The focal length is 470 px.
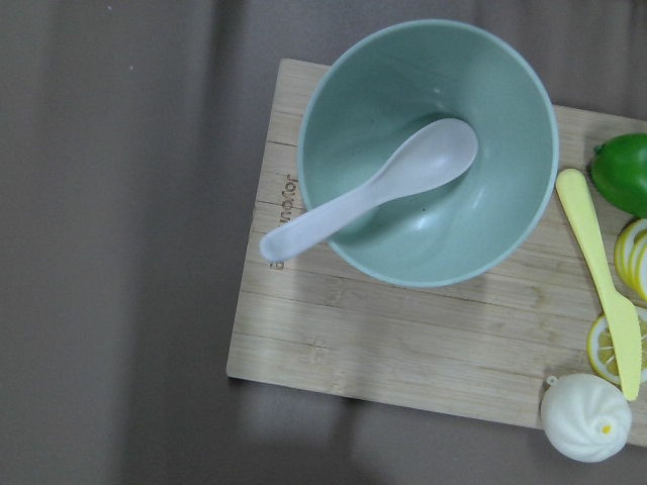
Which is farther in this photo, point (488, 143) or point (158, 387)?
point (158, 387)

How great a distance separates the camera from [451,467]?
0.350 meters

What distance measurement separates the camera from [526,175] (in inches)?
10.17

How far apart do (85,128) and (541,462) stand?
0.427 m

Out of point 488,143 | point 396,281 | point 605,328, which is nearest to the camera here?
point 396,281

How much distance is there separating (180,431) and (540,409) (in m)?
0.268

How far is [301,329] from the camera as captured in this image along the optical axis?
1.127 feet

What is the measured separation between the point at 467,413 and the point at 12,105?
415 mm

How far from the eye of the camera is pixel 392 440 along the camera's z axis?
1.151ft

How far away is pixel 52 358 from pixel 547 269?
0.376m

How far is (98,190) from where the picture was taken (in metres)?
0.355

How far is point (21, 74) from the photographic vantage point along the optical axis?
35.7 centimetres

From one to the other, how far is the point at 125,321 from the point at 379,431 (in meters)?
0.208

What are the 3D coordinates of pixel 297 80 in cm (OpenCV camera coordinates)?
(-2.0, -11.9, 34.7)

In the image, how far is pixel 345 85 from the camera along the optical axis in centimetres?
24.7

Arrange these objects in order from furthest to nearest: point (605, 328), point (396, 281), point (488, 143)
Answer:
point (605, 328) → point (488, 143) → point (396, 281)

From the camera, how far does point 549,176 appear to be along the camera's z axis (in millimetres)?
243

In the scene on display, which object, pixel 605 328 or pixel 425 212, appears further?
pixel 605 328

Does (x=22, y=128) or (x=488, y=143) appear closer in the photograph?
(x=488, y=143)

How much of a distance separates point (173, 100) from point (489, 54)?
0.232 meters

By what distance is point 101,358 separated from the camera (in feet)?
1.156

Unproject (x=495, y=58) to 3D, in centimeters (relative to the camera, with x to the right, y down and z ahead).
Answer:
(8.8, -9.4, 23.9)

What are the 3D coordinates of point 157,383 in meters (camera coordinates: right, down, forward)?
(-0.126, 0.107, 0.352)
